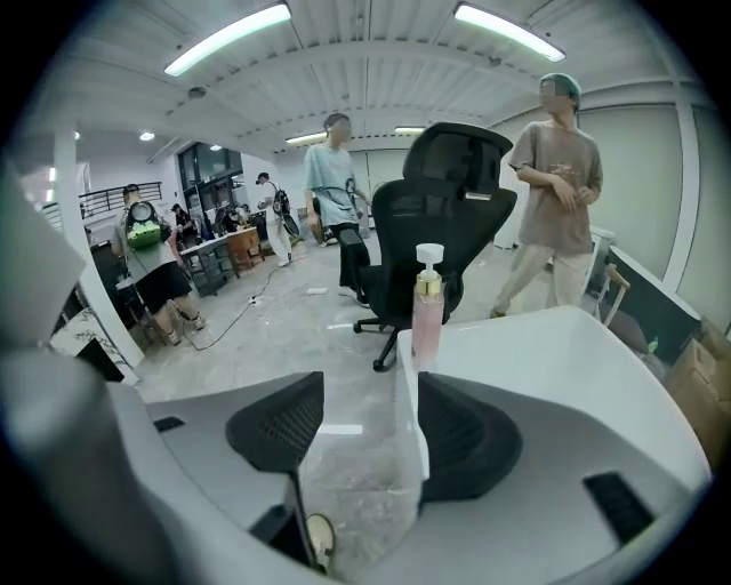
| the point at (489, 186) z-depth | 0.3 m |
| the bottle at (427, 307) distance from the point at (352, 377) | 0.9 m |
| point-to-point distance the point at (216, 201)–the point at (319, 168) | 6.2 m |
| true distance the point at (394, 171) to the point at (299, 166) | 2.8 m |
| far object the bottle at (427, 307) vs the point at (299, 166) | the point at (299, 166) |
